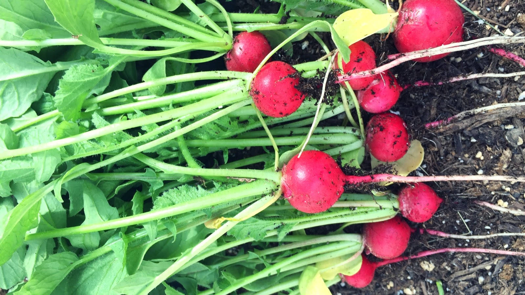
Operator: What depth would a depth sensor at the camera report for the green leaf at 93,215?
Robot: That's 20.4 centimetres.
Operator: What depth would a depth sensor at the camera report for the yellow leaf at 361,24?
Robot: That's 17.7 centimetres.
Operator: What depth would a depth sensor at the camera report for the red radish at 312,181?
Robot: That's 19.5 centimetres.
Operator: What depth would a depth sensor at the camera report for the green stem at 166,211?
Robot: That's 18.5 centimetres.
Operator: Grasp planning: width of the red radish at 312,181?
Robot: About 3.0 centimetres, judging by the image.
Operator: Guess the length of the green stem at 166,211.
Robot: 12.0 centimetres.
